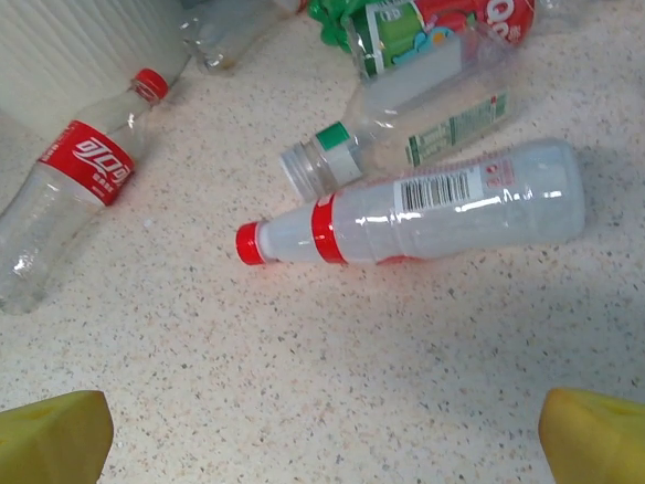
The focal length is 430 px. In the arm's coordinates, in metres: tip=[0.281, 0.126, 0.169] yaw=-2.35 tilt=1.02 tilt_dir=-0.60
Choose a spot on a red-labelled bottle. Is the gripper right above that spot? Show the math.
Red-labelled bottle: at (56, 198)
Going straight down, the gripper lands at: (409, 468)
Gap right in the image: about -0.258 m
Gap up in the image: about 0.199 m
Image right, in the arm's axes = (cos(yaw), sin(yaw)) = (cos(-2.35), sin(-2.35)) = (-0.703, -0.711)
Image up, in the arm's axes = (-sin(yaw), cos(yaw)) = (0.711, -0.703)
Move = gap right * image right + gap up * image up = -0.258 * (-0.703, -0.711) + 0.199 * (0.711, -0.703) = (0.323, 0.044) m
Target = tip + move = (0.281, 0.126) + (0.323, 0.044) = (0.604, 0.170) m
Length of the move = sqrt(0.323^2 + 0.044^2) = 0.326 m
Lined up (within 0.02 m)? 0.326 >= 0.02, so no
